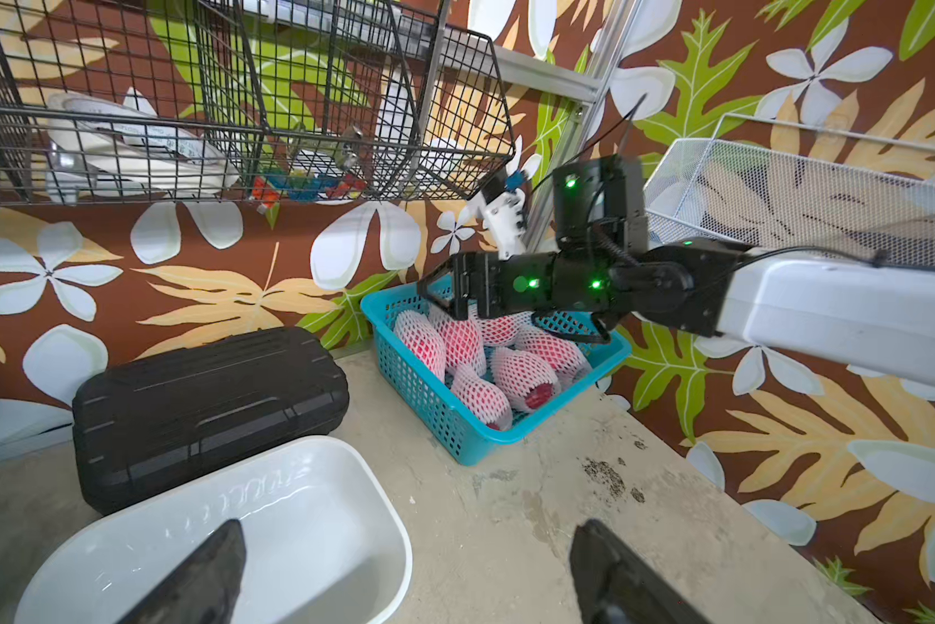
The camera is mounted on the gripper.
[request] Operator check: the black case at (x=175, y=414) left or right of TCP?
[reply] left
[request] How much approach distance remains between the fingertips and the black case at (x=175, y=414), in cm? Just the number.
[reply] 21.8
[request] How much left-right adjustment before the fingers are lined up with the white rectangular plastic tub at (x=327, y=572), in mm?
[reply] 77 to the left
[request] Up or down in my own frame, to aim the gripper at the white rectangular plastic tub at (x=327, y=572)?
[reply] down
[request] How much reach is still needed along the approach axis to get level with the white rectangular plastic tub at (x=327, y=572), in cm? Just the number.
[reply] 14.8
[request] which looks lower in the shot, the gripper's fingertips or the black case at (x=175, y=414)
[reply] the gripper's fingertips
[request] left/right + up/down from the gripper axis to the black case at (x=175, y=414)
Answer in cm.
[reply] 22.2 to the left; 13.7 down
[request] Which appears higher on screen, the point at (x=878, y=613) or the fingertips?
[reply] the fingertips
